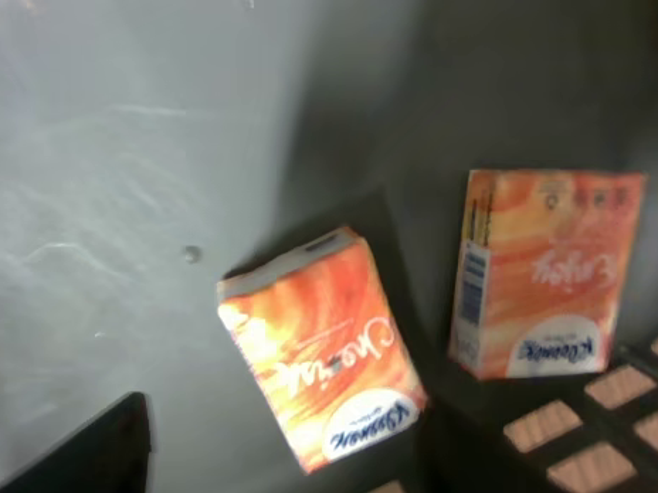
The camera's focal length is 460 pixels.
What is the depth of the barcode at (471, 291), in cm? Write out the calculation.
Actual span ≈ 2.5 cm
Edges: (469, 321), (475, 254)
Span in the image = sqrt((475 - 469)^2 + (321 - 254)^2) = 67 px
Distance = focal length * actual span / span in the image = 460 * 2.5 / 67 = 17.2 cm
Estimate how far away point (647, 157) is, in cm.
17.2
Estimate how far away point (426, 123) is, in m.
0.164
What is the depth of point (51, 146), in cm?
15.1
